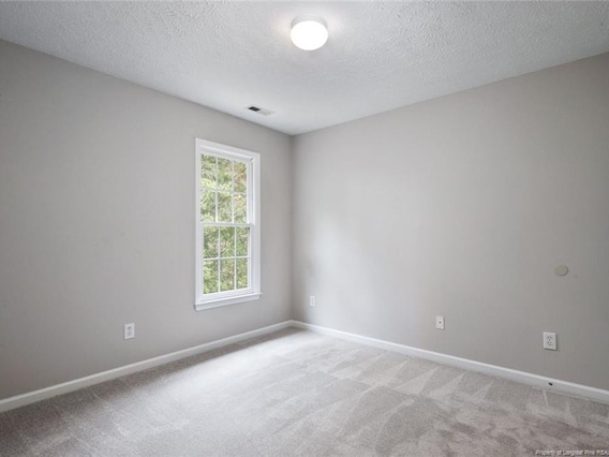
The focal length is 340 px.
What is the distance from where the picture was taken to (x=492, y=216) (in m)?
2.98

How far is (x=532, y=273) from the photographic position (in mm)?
2788

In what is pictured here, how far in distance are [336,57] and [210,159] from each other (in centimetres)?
179

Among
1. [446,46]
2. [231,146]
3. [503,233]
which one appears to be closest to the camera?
[446,46]

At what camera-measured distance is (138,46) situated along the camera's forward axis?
245 cm

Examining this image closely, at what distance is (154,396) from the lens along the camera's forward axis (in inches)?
101

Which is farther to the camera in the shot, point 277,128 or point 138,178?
point 277,128

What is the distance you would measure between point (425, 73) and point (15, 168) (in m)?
3.18

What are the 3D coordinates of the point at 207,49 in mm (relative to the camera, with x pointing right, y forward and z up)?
(-704, 2486, 1297)

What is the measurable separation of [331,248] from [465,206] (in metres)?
1.60

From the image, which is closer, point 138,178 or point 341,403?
point 341,403

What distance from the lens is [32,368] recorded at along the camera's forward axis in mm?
2460

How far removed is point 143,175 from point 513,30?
3077 mm

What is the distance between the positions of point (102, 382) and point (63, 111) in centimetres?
216

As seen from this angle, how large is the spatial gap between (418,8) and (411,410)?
102 inches

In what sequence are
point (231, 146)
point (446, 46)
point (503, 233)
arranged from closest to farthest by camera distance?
point (446, 46), point (503, 233), point (231, 146)

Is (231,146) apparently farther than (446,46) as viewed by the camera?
Yes

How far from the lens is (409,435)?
207cm

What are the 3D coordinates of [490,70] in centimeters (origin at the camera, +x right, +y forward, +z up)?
(152, 276, 129)

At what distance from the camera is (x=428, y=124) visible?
338cm

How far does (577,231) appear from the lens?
2600mm

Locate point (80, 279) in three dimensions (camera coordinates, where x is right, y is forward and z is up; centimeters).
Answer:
(-176, 270, -40)

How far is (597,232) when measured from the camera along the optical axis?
252cm
